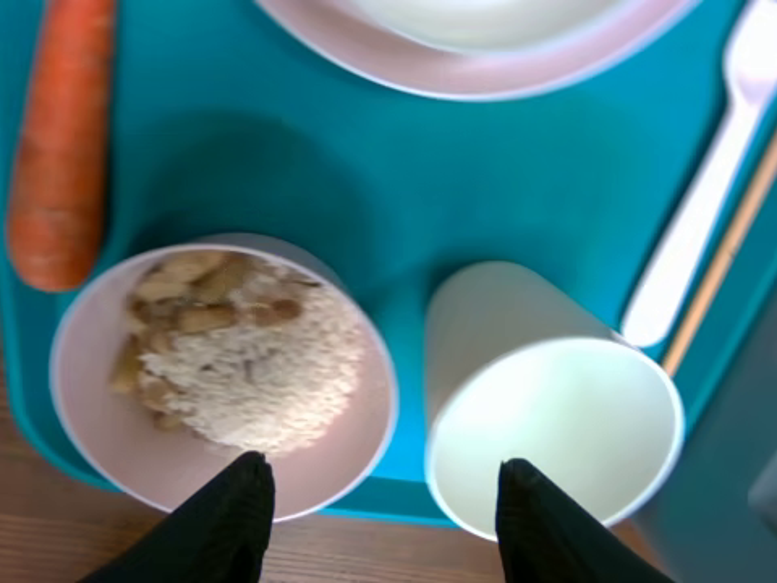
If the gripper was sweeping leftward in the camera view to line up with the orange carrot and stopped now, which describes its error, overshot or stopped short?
Stopped short.
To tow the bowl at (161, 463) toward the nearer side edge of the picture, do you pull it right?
No.
